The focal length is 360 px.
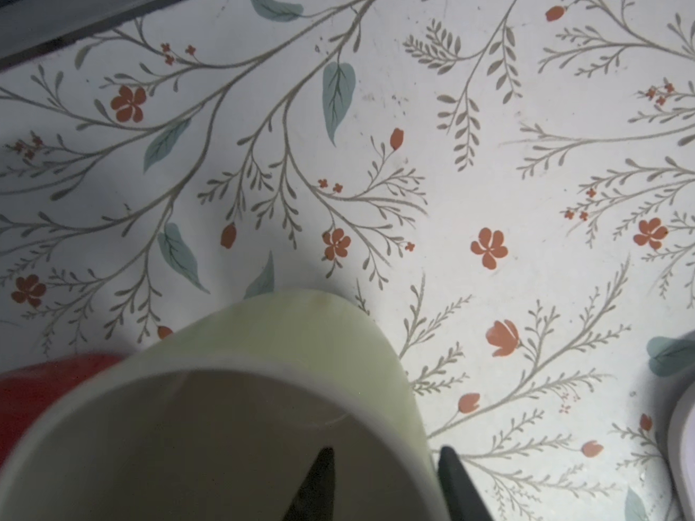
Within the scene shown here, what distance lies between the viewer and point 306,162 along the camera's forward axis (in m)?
0.166

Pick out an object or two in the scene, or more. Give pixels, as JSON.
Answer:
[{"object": "mug", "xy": [294, 343]}]

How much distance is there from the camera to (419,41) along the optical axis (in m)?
0.159

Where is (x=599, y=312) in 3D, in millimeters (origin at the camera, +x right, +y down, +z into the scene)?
(118, 23, 154)

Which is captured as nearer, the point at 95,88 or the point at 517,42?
the point at 517,42

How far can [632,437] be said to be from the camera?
0.153m

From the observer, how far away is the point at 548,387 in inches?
6.18

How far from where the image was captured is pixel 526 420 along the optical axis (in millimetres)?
159

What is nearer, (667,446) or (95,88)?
(667,446)

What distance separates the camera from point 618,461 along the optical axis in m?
0.154

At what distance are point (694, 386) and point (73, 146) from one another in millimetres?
297

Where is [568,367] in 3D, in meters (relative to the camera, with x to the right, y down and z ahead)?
(0.103, 0.047, 0.156)

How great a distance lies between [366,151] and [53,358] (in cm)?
17.1

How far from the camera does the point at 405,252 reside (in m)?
0.163

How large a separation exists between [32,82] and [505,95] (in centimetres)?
21.3

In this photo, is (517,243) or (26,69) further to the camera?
(26,69)

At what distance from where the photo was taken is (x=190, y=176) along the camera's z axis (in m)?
0.172

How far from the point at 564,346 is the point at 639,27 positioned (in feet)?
0.457
